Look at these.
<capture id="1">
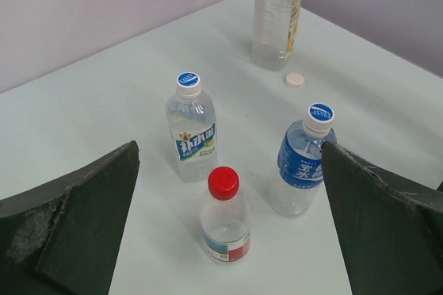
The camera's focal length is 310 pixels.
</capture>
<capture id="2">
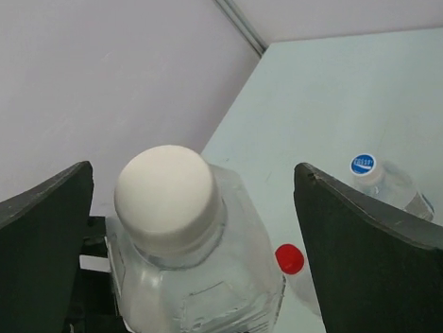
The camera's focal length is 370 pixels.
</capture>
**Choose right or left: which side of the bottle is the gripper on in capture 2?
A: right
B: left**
B

